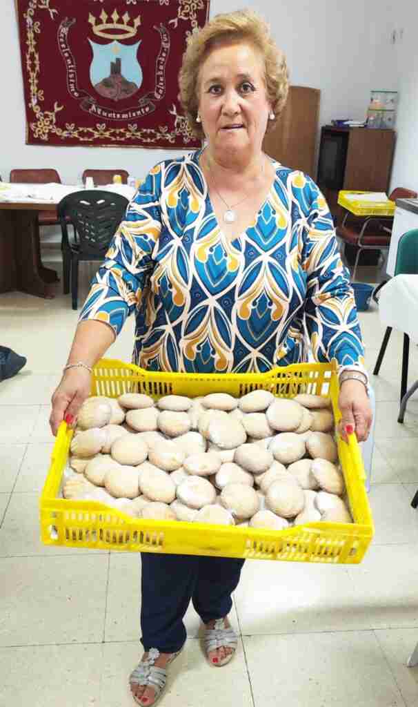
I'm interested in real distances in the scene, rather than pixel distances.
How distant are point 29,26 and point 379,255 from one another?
370 centimetres

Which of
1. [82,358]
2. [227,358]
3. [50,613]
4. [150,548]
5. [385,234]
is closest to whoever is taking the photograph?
[150,548]

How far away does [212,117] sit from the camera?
106 centimetres

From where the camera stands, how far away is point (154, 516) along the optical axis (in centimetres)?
88

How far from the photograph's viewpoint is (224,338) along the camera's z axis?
117 centimetres

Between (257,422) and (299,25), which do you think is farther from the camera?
(299,25)

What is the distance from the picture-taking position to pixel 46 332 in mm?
3535

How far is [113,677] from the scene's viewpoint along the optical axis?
1.41 metres

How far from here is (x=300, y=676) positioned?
1427mm

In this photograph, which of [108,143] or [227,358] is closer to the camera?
[227,358]

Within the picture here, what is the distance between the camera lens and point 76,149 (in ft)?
16.9

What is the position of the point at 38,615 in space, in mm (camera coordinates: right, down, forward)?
(-488, 749, 1568)

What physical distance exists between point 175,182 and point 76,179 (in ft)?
14.7

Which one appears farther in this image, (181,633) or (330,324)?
(181,633)

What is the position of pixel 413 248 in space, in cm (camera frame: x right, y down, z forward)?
(101, -52, 272)

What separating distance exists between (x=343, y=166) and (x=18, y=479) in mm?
4037

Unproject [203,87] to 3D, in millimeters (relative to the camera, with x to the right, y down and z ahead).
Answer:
(-10, -522, 1077)

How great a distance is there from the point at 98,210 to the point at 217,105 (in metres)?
2.87

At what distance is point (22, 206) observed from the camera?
3727 millimetres

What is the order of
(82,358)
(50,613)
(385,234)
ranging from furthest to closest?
(385,234), (50,613), (82,358)

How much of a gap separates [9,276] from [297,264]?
3.49 metres

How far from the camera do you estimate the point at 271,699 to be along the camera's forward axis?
1.37m

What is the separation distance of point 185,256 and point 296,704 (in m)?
1.13
